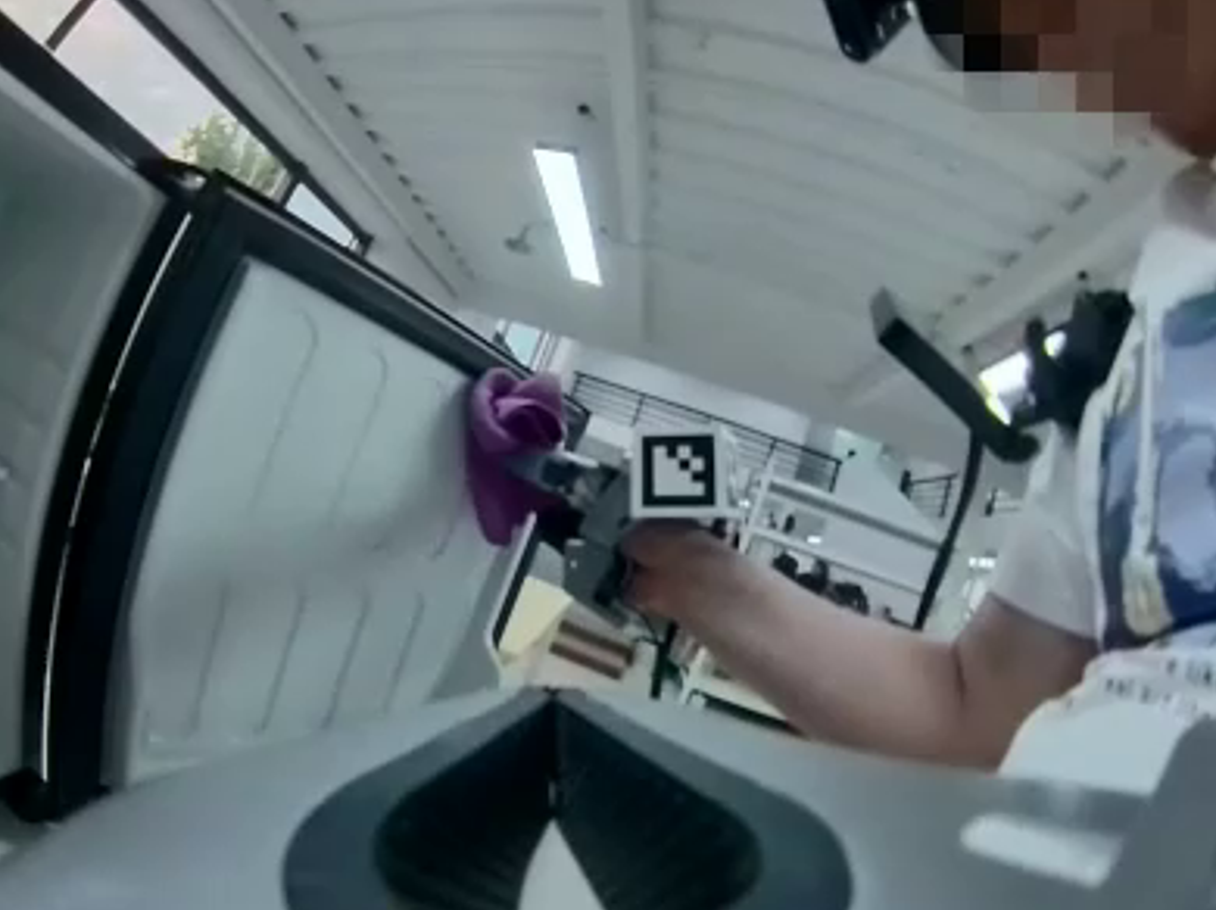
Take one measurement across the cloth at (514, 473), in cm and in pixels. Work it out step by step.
Actual size ≈ 13.7 cm
Edges: (514, 372), (514, 534)
Size in pixels = 534 − 372 = 162 px
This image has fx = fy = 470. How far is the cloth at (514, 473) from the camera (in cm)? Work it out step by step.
Distance = focal length × actual size ÷ size in pixels = 470 × 13.7 ÷ 162 = 39.7 cm
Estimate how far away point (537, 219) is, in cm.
290.1
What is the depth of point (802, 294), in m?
2.552
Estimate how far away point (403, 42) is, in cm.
168.9
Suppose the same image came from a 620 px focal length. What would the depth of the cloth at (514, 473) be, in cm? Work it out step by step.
Distance = focal length × actual size ÷ size in pixels = 620 × 13.7 ÷ 162 = 52.4 cm
